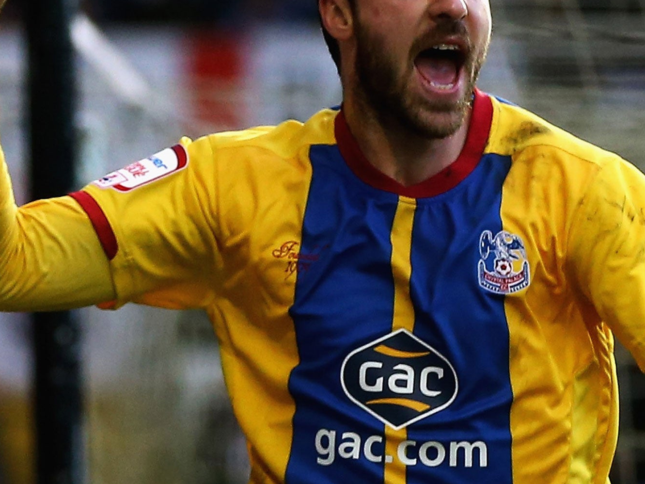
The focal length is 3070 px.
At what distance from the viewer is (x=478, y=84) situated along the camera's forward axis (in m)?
10.7

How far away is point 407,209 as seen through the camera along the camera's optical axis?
528 cm

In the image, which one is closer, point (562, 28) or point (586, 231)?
point (586, 231)

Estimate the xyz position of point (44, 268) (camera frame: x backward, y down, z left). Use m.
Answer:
(-5.14, 0.04, 0.46)

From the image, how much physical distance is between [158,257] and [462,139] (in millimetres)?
571

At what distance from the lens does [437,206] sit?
5276mm

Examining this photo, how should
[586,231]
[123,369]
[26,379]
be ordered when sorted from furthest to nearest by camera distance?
[26,379], [123,369], [586,231]

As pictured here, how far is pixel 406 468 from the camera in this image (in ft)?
16.6

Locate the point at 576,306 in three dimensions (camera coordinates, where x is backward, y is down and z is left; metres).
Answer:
(-5.22, 0.11, -0.43)

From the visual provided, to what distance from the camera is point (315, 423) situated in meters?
5.17

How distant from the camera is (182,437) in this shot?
12587mm

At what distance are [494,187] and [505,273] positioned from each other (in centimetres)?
20

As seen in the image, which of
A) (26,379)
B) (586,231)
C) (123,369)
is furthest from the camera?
(26,379)

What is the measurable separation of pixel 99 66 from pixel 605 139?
175 cm

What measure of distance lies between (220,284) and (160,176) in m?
0.23

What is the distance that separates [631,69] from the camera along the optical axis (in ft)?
34.4

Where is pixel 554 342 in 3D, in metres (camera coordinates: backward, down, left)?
(-5.14, 0.17, -0.39)

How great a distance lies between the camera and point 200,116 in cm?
1427

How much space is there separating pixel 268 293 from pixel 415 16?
1.76 ft

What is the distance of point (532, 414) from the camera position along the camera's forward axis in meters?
5.07

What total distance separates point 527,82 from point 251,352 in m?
5.39

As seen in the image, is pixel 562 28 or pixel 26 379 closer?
pixel 562 28

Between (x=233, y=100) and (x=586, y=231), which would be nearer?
(x=586, y=231)
